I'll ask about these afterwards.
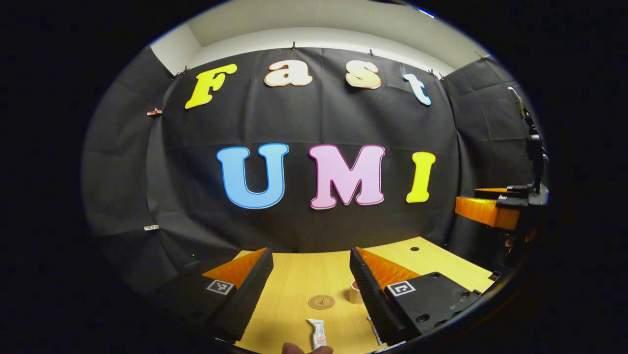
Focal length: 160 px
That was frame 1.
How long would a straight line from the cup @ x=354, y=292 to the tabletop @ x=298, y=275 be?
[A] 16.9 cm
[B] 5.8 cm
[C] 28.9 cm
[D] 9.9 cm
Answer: C
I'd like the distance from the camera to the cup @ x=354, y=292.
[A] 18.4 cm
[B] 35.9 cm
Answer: B
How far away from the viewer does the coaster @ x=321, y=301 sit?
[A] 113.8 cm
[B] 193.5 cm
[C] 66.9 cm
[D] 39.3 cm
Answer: D
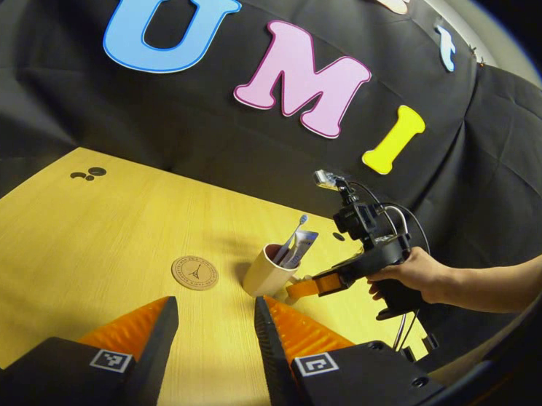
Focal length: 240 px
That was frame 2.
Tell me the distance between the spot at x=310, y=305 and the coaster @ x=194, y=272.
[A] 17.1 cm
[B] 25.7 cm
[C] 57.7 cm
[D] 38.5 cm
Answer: B
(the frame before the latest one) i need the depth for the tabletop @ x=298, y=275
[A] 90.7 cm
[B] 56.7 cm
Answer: B
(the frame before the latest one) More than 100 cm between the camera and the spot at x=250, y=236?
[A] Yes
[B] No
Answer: B
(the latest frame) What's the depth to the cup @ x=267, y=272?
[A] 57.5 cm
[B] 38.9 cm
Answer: B
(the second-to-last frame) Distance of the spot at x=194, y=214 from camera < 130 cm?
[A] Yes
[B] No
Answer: A
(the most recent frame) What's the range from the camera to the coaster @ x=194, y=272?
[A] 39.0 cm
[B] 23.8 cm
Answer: A
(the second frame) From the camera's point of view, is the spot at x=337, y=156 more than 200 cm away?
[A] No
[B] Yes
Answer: A
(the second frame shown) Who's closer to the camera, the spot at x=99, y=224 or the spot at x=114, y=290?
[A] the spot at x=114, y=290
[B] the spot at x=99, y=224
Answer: A
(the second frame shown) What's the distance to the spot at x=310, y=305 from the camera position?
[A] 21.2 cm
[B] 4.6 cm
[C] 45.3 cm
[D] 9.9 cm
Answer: C
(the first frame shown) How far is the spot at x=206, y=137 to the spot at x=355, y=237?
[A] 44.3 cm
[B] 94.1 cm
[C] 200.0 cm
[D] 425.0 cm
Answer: B
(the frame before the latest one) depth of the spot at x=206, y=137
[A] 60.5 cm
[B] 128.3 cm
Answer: A
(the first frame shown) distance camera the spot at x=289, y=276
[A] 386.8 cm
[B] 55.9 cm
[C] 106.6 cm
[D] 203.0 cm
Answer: B
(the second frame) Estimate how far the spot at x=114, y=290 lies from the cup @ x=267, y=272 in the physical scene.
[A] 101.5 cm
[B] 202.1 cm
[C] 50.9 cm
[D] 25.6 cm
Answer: D
